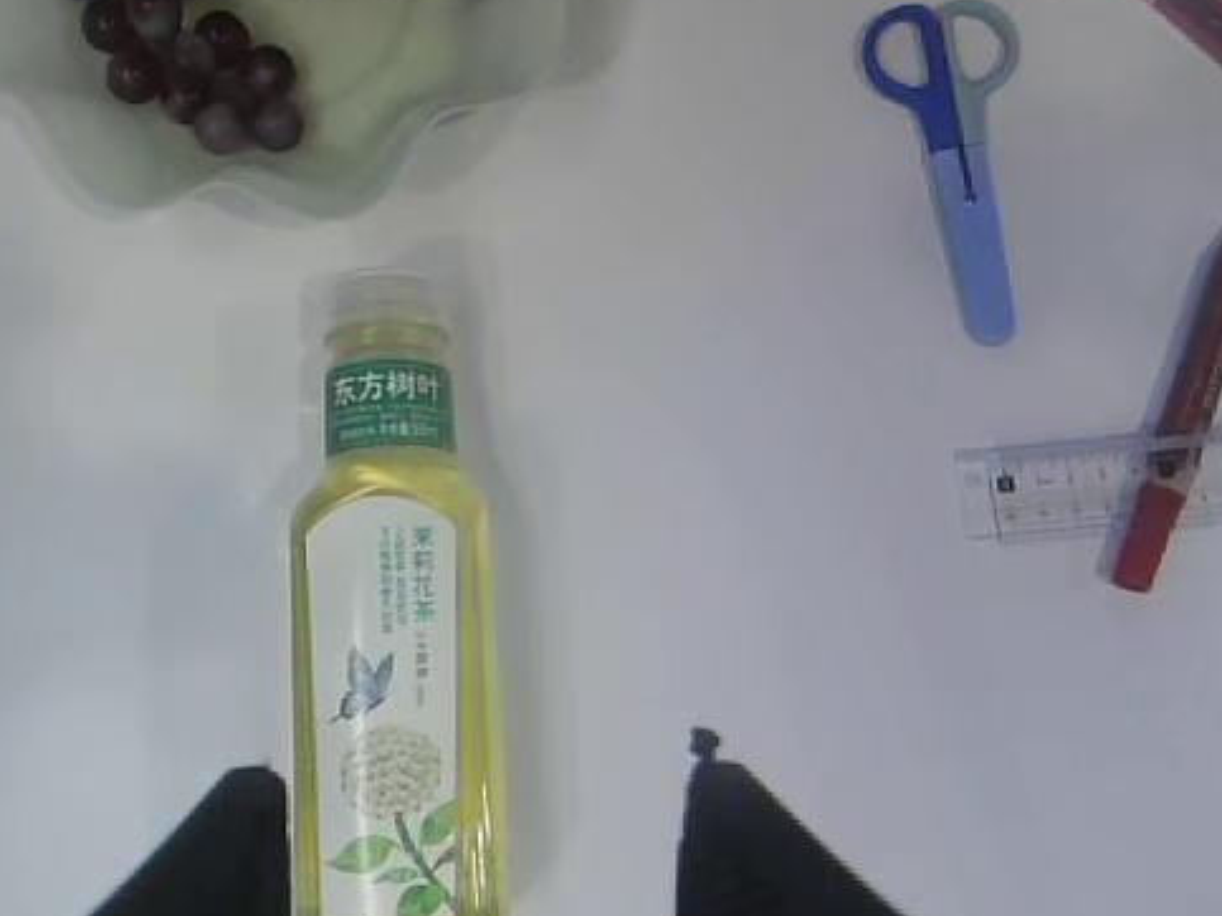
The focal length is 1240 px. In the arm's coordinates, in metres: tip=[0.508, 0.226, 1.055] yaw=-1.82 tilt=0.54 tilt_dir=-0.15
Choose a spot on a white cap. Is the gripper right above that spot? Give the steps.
White cap: at (370, 297)
Where the gripper would land: (521, 780)
Error right in the image ≈ -0.047 m
Error up in the image ≈ 0.150 m
Image right, in the arm's axes = (cos(yaw), sin(yaw)) = (cos(-1.82), sin(-1.82)) = (-0.247, -0.969)
Image up, in the arm's axes = (-sin(yaw), cos(yaw)) = (0.969, -0.247)
Move = error right · image right + error up · image up = -0.047 · (-0.247, -0.969) + 0.150 · (0.969, -0.247) = (0.157, 0.008) m
Goal = tip + move = (0.508, 0.226) + (0.157, 0.008) = (0.665, 0.234) m
Distance to move = √(0.157² + 0.008²) = 0.157 m
Lined up (within 0.02 m)? 0.157 ≥ 0.02, so no
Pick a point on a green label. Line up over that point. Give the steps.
Green label: at (388, 403)
Where the gripper would land: (521, 780)
Error right in the image ≈ -0.040 m
Error up in the image ≈ 0.114 m
Image right, in the arm's axes = (cos(yaw), sin(yaw)) = (cos(-1.82), sin(-1.82)) = (-0.247, -0.969)
Image up, in the arm's axes = (-sin(yaw), cos(yaw)) = (0.969, -0.247)
Move = error right · image right + error up · image up = -0.040 · (-0.247, -0.969) + 0.114 · (0.969, -0.247) = (0.120, 0.011) m
Goal = tip + move = (0.508, 0.226) + (0.120, 0.011) = (0.628, 0.237) m
Distance to move = √(0.120² + 0.011²) = 0.121 m
Lined up before moving (within 0.02 m)? 0.121 ≥ 0.02, so no
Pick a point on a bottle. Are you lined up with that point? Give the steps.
Bottle: at (398, 709)
Where the gripper would land: (521, 780)
Error right in the image ≈ -0.034 m
Error up in the image ≈ 0.021 m
Image right, in the arm's axes = (cos(yaw), sin(yaw)) = (cos(-1.82), sin(-1.82)) = (-0.247, -0.969)
Image up, in the arm's axes = (-sin(yaw), cos(yaw)) = (0.969, -0.247)
Move = error right · image right + error up · image up = -0.034 · (-0.247, -0.969) + 0.021 · (0.969, -0.247) = (0.029, 0.028) m
Goal = tip + move = (0.508, 0.226) + (0.029, 0.028) = (0.537, 0.254) m
Distance to move = √(0.029² + 0.028²) = 0.040 m
Lined up (within 0.02 m)? 0.040 ≥ 0.02, so no
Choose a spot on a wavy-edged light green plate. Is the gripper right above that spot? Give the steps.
Wavy-edged light green plate: at (393, 56)
Where the gripper would land: (521, 780)
Error right in the image ≈ -0.046 m
Error up in the image ≈ 0.255 m
Image right, in the arm's axes = (cos(yaw), sin(yaw)) = (cos(-1.82), sin(-1.82)) = (-0.247, -0.969)
Image up, in the arm's axes = (-sin(yaw), cos(yaw)) = (0.969, -0.247)
Move = error right · image right + error up · image up = -0.046 · (-0.247, -0.969) + 0.255 · (0.969, -0.247) = (0.258, -0.018) m
Goal = tip + move = (0.508, 0.226) + (0.258, -0.018) = (0.766, 0.208) m
Distance to move = √(0.258² + (-0.018)²) = 0.259 m
Lined up (within 0.02 m)? 0.259 ≥ 0.02, so no
